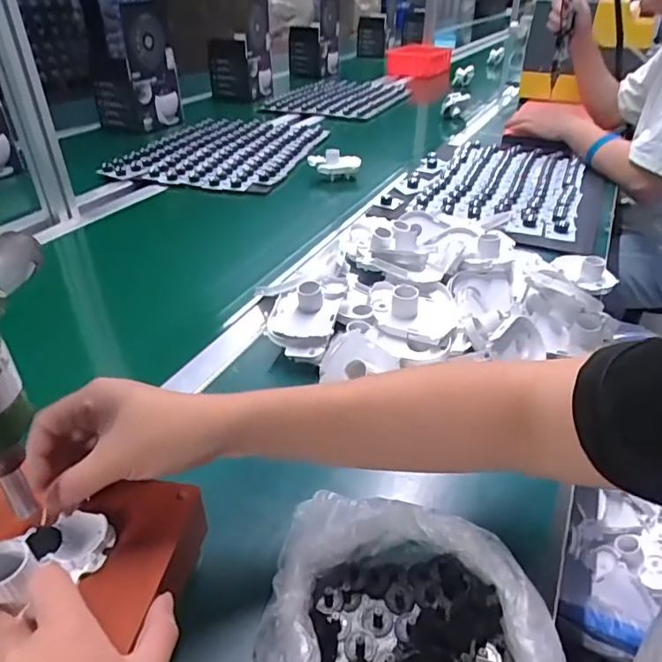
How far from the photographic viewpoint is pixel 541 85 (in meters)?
1.366

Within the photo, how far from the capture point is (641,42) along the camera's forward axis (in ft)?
4.034

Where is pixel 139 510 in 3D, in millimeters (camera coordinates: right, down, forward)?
(-119, 112, 322)

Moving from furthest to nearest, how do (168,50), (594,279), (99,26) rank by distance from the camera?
(168,50), (99,26), (594,279)

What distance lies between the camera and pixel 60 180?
815mm

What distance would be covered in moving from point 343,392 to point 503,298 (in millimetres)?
361

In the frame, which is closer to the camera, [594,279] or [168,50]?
[594,279]

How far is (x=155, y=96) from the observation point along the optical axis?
1.247 meters

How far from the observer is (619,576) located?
0.561 m

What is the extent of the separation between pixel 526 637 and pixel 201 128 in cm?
118.3

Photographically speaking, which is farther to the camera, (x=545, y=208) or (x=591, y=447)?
(x=545, y=208)

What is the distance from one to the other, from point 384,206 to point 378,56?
1599 mm

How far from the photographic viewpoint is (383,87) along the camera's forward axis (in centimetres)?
156.3

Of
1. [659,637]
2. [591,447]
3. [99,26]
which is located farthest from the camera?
[99,26]

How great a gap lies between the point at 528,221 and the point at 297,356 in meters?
0.492

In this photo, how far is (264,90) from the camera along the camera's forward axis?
1.568 meters

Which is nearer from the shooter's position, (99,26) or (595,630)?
(595,630)

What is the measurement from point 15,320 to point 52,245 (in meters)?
0.140

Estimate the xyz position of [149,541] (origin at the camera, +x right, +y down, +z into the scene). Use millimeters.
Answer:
(-110, 128, 315)

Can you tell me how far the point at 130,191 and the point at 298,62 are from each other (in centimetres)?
109.7

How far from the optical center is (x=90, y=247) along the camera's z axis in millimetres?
881

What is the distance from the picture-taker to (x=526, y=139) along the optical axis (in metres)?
1.097

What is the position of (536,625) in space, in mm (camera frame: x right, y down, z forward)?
(129, 185, 326)
